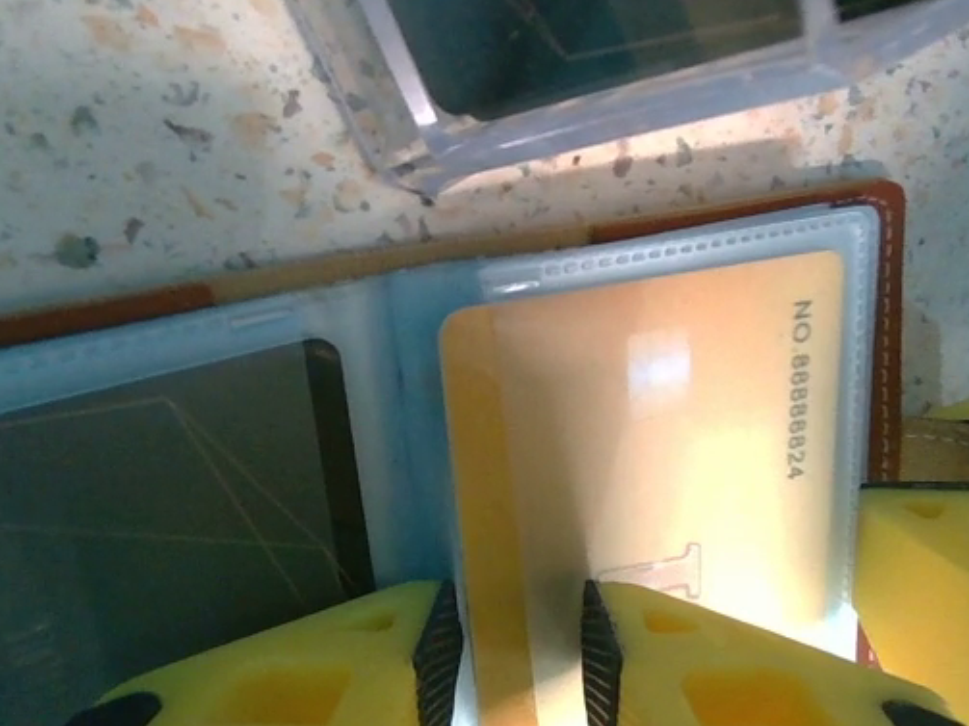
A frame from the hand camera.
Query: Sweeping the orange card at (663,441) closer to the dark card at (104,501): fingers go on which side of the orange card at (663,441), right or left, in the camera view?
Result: right
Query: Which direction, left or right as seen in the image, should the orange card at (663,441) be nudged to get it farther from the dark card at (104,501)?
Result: right
